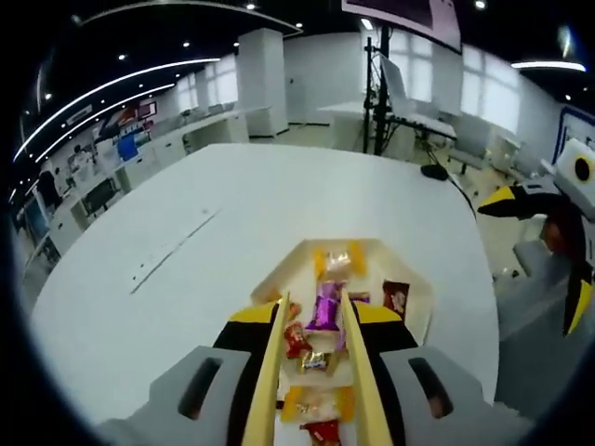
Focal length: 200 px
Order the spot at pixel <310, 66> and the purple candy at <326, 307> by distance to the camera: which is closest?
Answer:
the purple candy at <326, 307>
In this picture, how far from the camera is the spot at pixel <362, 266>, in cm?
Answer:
25.8 cm
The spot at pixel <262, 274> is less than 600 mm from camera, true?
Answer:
yes
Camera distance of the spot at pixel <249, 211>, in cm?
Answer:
41.0 cm
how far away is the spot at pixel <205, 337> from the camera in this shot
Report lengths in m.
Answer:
0.193 m
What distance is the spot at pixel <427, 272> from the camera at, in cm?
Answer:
26.0 cm
